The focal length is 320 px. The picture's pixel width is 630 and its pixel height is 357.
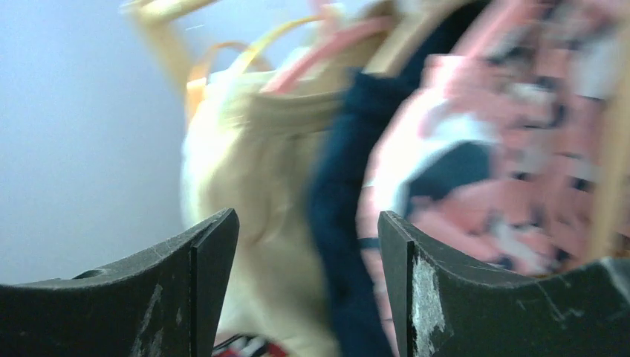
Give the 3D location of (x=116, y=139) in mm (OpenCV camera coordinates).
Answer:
(-455, -83, 712)

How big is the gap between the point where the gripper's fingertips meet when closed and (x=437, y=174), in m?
0.083

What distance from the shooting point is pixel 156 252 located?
92 mm

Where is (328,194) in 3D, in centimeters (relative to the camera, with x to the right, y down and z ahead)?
(0.5, 1.2, 21.5)

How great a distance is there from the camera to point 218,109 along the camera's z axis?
265 mm

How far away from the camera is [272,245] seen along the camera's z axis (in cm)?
29.5

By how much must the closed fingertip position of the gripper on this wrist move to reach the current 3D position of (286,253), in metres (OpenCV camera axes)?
(-0.026, 0.052, 0.152)

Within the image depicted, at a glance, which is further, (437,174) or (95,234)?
(95,234)

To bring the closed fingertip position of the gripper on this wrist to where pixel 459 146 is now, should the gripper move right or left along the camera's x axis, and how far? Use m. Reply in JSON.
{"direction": "right", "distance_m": 0.088}

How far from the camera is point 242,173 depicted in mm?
267

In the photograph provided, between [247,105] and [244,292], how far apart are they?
16.9cm

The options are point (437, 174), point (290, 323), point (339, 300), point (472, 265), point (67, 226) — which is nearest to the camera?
point (472, 265)

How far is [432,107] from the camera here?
7.50 inches

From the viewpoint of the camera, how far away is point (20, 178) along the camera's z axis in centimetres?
59.5

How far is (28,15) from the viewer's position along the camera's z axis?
581mm

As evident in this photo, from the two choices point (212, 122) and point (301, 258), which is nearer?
point (212, 122)

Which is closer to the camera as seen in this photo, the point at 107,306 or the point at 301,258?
the point at 107,306

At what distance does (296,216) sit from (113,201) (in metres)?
0.611

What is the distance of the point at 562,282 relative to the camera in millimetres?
40

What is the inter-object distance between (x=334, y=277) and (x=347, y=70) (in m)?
0.192

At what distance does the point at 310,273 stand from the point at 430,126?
191mm

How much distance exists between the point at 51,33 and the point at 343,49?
2.070 feet

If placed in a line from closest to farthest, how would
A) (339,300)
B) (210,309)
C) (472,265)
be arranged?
(472,265) → (210,309) → (339,300)

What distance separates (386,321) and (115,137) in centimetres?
70.9

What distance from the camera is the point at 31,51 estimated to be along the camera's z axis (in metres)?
0.590

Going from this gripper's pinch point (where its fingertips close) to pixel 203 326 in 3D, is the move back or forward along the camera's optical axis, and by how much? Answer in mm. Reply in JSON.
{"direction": "back", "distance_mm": 43}

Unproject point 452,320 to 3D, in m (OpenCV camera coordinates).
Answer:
(0.027, 0.030, 0.066)
